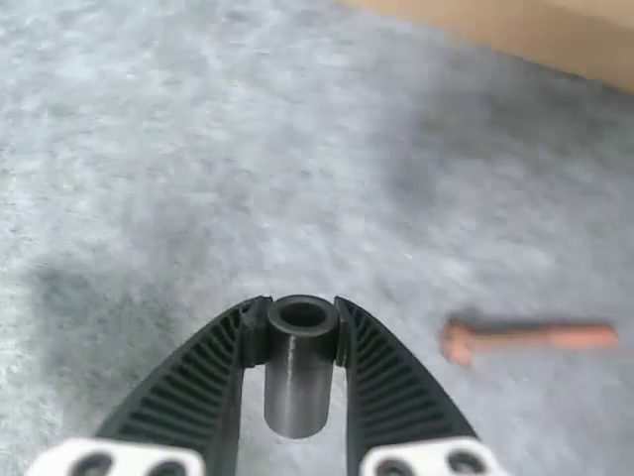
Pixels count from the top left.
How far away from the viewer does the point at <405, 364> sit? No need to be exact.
10 cm.
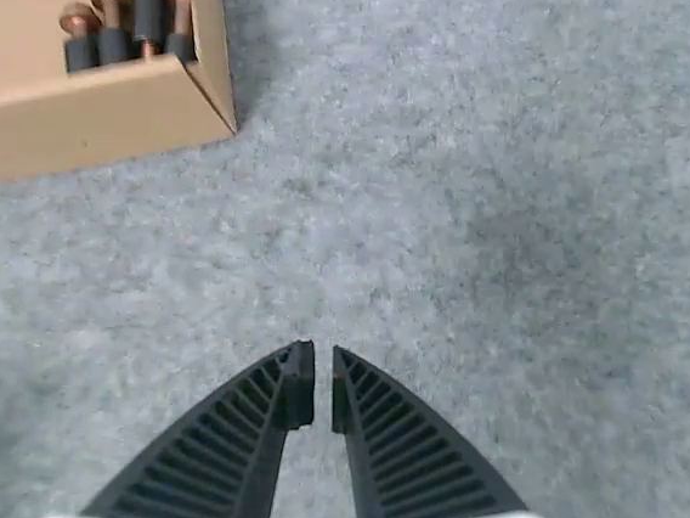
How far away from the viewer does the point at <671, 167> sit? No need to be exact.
26 cm.
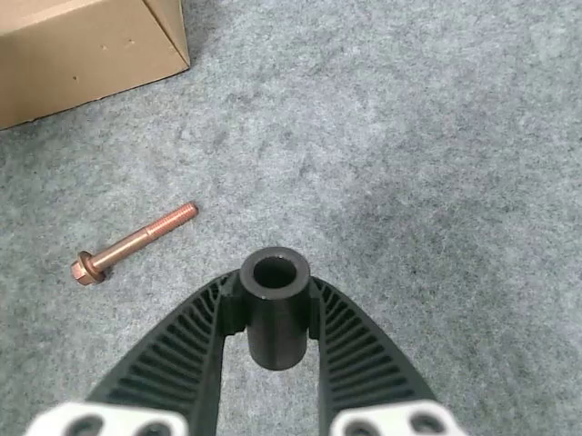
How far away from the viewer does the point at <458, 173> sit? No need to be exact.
22 cm.
